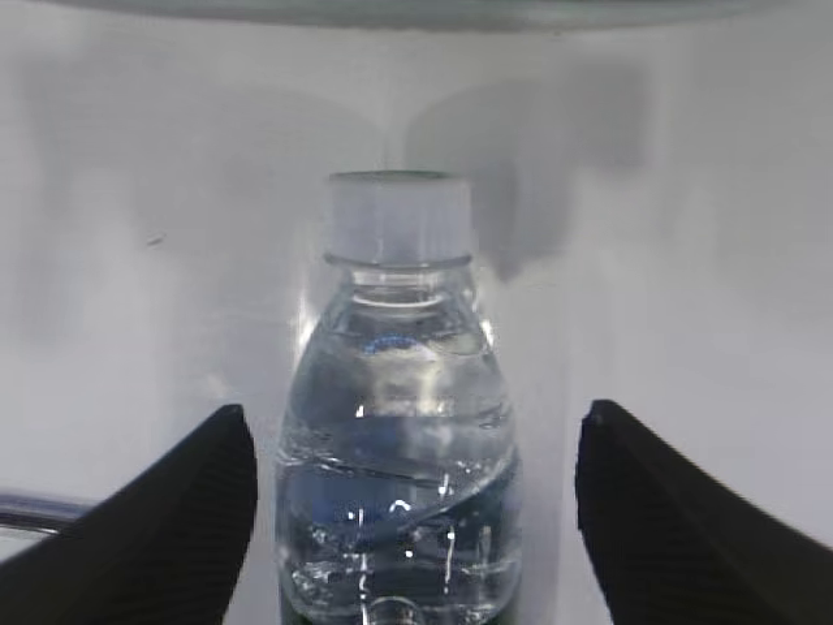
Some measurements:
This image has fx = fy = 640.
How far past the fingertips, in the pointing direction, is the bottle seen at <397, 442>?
0.4 inches
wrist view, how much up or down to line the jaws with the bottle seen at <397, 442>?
down: 0.5 inches
